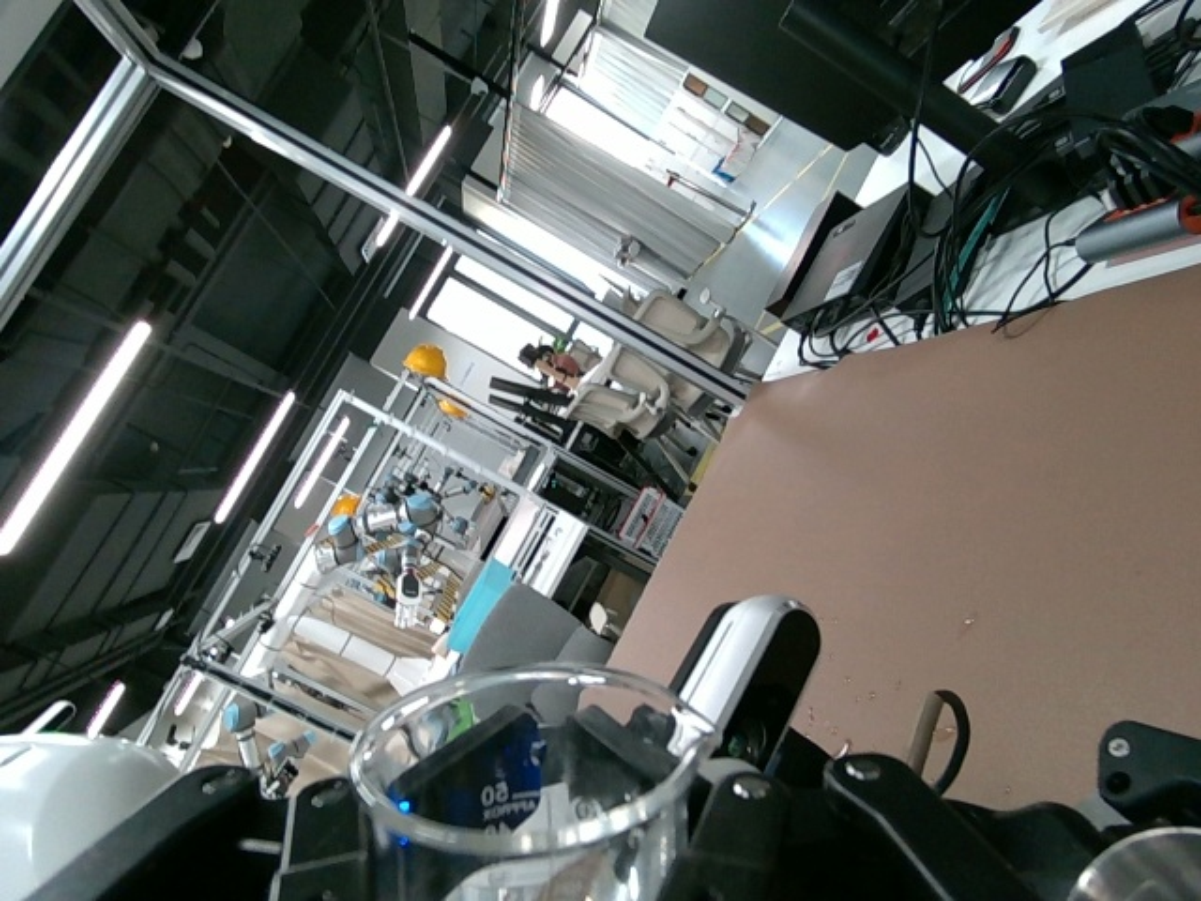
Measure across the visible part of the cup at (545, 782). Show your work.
Real size ≈ 4.9 cm
Endpoints: (353, 782), (691, 782)
Size in pixels = 691 - 353 = 338 px
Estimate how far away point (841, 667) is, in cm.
64.8
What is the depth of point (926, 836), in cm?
9.0
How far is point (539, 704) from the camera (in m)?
0.142
